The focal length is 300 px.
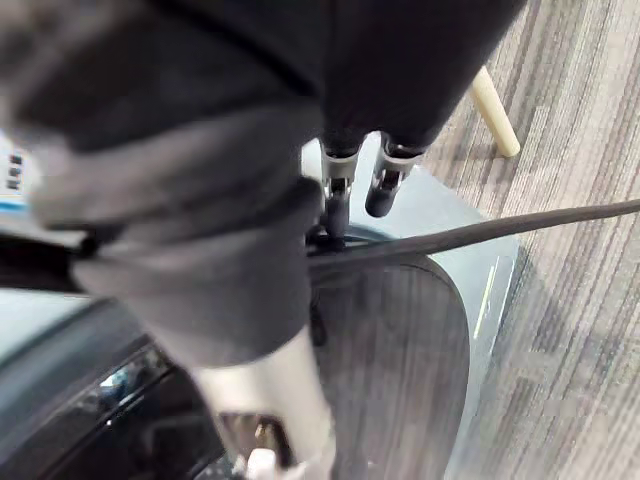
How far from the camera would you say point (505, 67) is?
493 mm

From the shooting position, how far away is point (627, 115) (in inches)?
15.38

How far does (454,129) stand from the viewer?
1.787ft

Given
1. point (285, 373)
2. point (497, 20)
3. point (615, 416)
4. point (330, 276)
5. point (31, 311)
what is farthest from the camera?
point (615, 416)

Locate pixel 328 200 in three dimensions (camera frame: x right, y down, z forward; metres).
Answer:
(0.007, -0.022, 0.125)

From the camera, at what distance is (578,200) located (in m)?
0.424

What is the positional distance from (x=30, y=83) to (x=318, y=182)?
46 mm

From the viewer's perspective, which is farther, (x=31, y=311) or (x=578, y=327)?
(x=578, y=327)

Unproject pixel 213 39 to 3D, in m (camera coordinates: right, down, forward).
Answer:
(-0.012, -0.027, 0.038)

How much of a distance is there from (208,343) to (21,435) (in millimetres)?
79

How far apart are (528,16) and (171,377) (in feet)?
2.256

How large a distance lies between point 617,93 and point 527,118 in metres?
0.107

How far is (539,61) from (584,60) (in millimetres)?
59

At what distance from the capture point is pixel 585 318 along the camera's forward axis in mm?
413

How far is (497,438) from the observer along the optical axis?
473 millimetres

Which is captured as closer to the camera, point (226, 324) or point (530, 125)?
point (226, 324)

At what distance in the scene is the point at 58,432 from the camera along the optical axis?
0.097 m

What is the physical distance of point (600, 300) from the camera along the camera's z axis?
1.325 ft

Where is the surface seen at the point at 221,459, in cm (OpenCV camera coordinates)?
(-3.7, 8.5, 12.2)

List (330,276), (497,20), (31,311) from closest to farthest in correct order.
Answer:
(497,20), (31,311), (330,276)

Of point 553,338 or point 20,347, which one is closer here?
point 20,347

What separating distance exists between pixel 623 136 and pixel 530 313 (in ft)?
0.891

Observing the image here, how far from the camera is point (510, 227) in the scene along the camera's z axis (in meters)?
0.215
